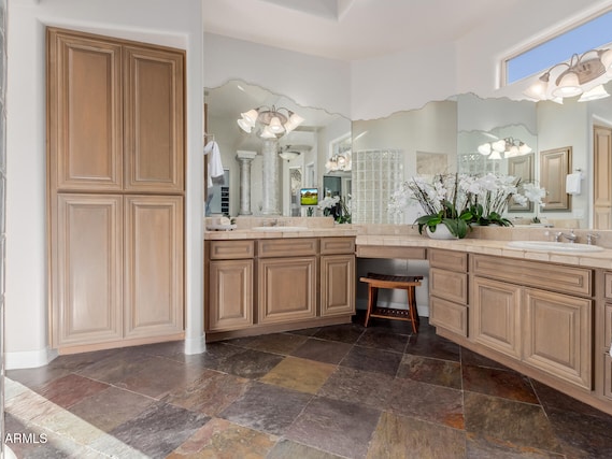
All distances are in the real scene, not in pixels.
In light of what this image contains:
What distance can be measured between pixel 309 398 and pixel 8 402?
1.55m

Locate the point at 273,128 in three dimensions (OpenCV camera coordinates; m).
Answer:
(-0.31, -0.97, 3.39)

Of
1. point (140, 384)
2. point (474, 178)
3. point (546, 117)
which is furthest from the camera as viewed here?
point (474, 178)

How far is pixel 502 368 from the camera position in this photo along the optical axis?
7.28 ft

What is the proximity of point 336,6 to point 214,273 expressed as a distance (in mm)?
2399

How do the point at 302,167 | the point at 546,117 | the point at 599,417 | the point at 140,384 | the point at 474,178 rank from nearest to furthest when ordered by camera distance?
the point at 599,417
the point at 140,384
the point at 546,117
the point at 474,178
the point at 302,167

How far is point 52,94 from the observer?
7.71 feet

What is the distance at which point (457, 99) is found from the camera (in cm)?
318

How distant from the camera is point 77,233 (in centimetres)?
243

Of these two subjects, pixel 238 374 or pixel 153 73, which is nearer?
pixel 238 374

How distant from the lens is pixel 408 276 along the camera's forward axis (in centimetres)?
313

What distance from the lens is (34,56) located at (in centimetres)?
227

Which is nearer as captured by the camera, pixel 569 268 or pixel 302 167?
pixel 569 268

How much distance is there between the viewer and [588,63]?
7.30 ft

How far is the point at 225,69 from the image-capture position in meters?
3.16

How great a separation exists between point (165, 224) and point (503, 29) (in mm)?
3102

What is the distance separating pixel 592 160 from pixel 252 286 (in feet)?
8.13

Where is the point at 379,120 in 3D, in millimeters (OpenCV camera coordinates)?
(738, -1094, 3511)

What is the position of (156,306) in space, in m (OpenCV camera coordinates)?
(-1.10, 0.57, 2.61)

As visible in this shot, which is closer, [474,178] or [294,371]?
[294,371]

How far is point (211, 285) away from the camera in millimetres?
2680

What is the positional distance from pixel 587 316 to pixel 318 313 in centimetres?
189

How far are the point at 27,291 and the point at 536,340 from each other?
315 centimetres
